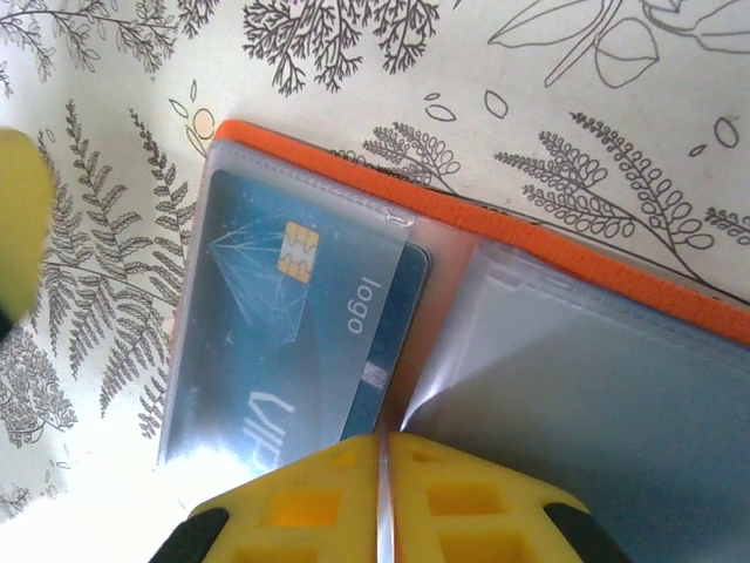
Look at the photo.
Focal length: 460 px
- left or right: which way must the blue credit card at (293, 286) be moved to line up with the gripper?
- right
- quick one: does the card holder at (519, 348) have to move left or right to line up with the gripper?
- left
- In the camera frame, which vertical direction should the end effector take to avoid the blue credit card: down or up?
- down
